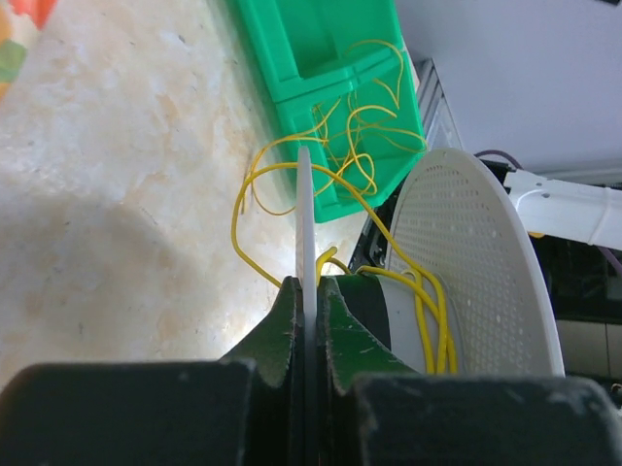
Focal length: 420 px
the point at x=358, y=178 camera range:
45.5 centimetres.
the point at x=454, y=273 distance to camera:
16.6 centimetres.
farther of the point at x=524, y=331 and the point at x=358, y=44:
The point at x=358, y=44.
